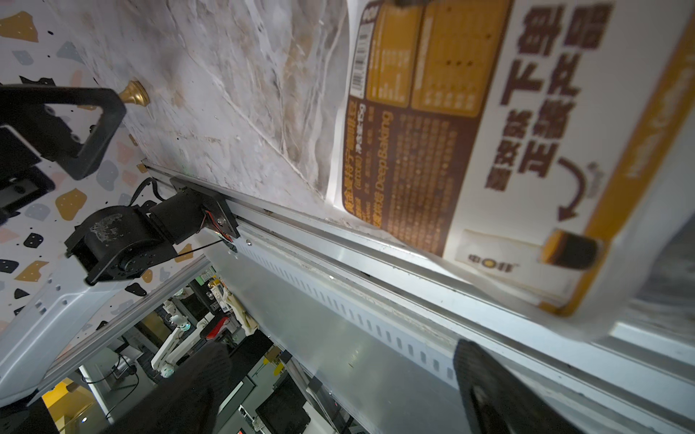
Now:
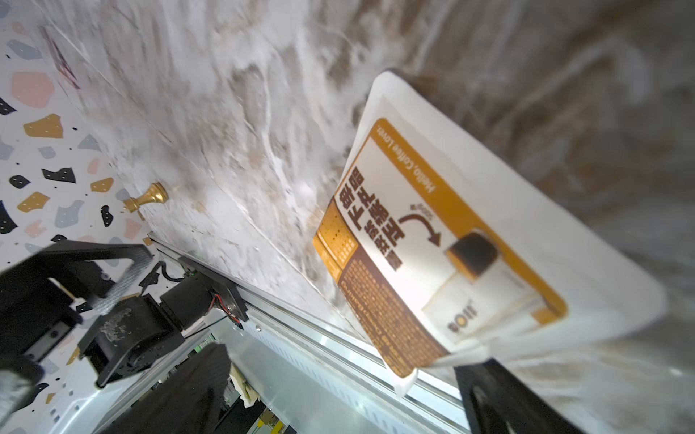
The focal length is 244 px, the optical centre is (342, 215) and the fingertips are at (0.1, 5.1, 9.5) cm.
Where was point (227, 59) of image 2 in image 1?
out of view
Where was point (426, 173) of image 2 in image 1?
out of view
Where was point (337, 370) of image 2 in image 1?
[328, 275]
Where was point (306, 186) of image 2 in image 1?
[279, 9]
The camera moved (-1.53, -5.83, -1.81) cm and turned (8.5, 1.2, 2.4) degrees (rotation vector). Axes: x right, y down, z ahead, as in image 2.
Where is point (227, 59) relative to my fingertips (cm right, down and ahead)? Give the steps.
In image 1: out of view, so can't triangulate
Estimated depth ≈ 14.0 cm
Right of the camera ≈ -6.6 cm
Down from the camera ≈ -8.4 cm
Offset = (right, down, depth) − fingertips = (-6.6, -8.4, 14.0) − (0.1, 5.1, 9.5) = (-6.7, -13.5, 4.5) cm
If I closed now, would that point be between the fingertips? no
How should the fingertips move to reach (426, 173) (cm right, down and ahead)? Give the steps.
In image 1: out of view, so can't triangulate
Estimated depth ≈ 9.1 cm
Right of the camera = (x − centre x) × depth ÷ focal length = (426 − 342) × 9.1 ÷ 244 = 3.1 cm
Down from the camera = (y − centre y) × depth ÷ focal length = (173 − 215) × 9.1 ÷ 244 = -1.6 cm
Offset = (right, down, depth) − fingertips = (3.1, -1.6, 9.1) − (0.1, 5.1, 9.5) = (3.0, -6.7, -0.4) cm
If I closed now, would that point be between the fingertips? no
